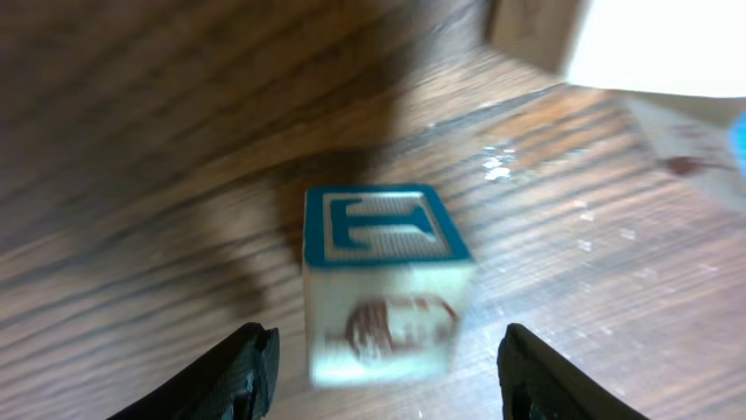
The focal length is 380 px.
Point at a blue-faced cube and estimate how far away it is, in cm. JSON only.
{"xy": [387, 257], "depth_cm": 6.7}
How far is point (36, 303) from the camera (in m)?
0.09
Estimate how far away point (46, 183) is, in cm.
7.8
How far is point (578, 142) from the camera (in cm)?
9.0
